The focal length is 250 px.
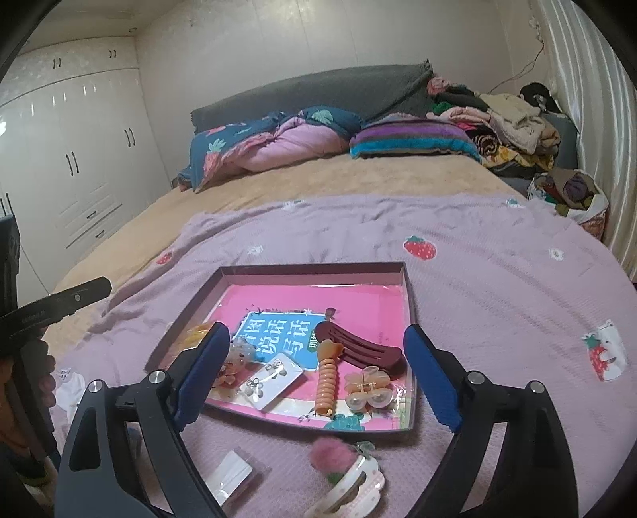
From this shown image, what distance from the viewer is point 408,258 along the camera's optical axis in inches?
14.56

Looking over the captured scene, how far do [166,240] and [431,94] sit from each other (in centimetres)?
194.5

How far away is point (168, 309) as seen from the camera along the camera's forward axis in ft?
1.209

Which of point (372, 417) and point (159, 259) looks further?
point (159, 259)

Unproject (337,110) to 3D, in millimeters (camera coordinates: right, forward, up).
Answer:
(110, 1114, 803)

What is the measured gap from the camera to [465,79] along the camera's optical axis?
4.242ft

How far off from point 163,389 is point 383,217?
1.647 feet

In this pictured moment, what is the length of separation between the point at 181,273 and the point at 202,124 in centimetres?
209.9

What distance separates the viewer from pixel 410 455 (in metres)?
0.149

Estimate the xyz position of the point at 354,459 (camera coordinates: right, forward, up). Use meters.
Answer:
(0.029, 0.142, -0.153)

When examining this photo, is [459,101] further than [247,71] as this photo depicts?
No

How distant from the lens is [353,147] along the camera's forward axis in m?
1.054

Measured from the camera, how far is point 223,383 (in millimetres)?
241

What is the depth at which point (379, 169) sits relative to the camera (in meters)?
0.848

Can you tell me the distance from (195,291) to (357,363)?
312 mm

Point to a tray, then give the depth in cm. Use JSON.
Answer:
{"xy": [410, 287], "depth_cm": 28.4}

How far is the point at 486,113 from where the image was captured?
108.4 centimetres

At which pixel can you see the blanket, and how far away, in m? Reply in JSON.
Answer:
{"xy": [498, 287], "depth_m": 0.270}

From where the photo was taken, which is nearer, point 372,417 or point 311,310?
point 372,417
